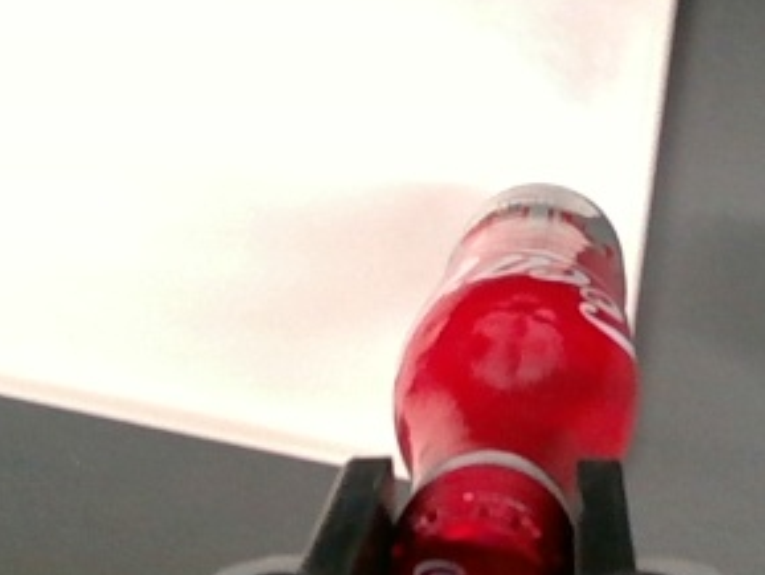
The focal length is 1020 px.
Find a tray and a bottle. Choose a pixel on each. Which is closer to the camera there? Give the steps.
Tray: at (181, 112), depth ≈ 45.1 cm
Bottle: at (517, 356), depth ≈ 18.5 cm
Compare the depths: 18.5 < 45.1
Closer: bottle
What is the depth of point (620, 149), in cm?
41.9
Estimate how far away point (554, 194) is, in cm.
29.8
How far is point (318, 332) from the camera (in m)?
0.45
